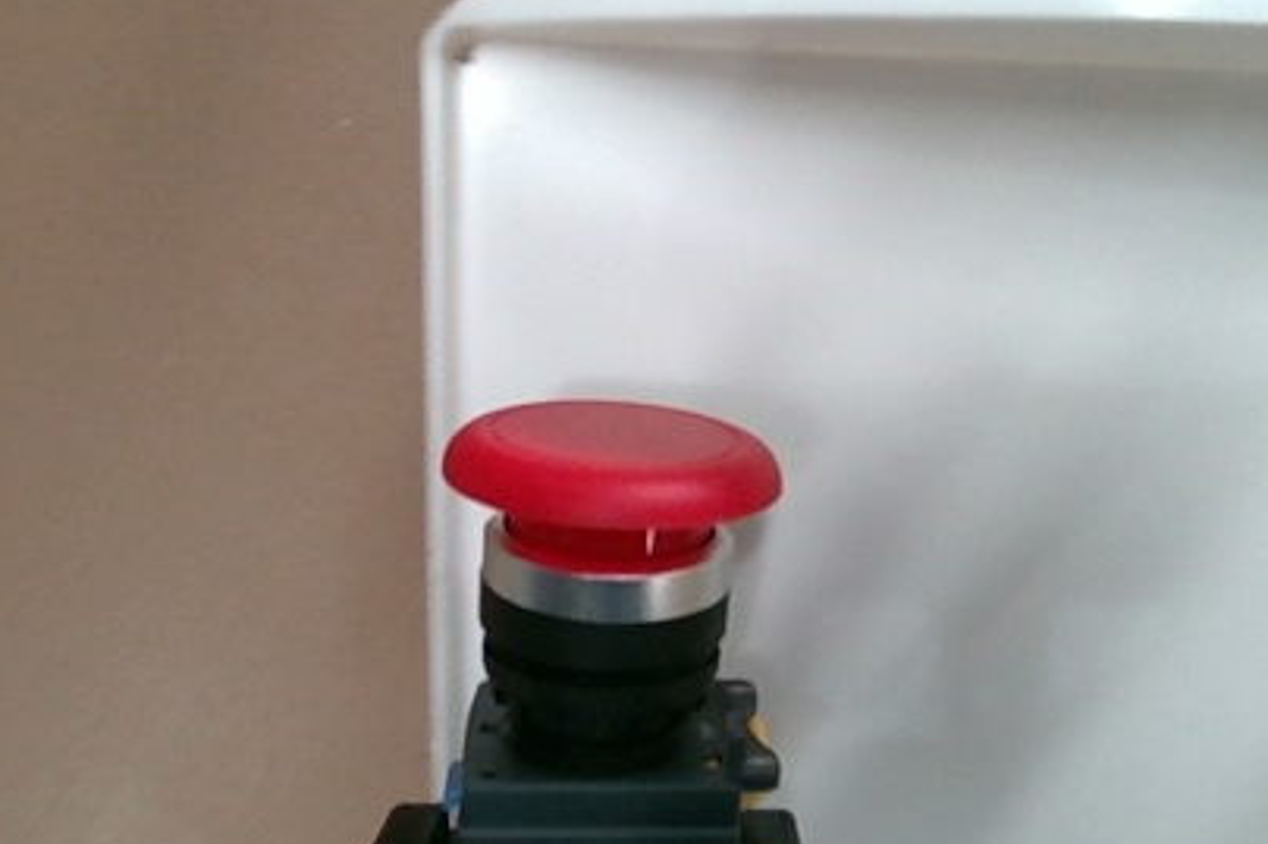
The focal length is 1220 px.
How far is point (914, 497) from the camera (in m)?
0.170
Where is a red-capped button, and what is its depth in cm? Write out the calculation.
Location: (604, 484)
Edge pixels: (453, 484), (779, 484)
Apparent span = 779 - 453 = 326 px
Physical span ≈ 3.6 cm
Distance from the camera = focal length × physical span / apparent span = 1220 × 3.6 / 326 = 13.5 cm
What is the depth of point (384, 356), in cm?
32.5
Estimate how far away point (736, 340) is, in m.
0.162
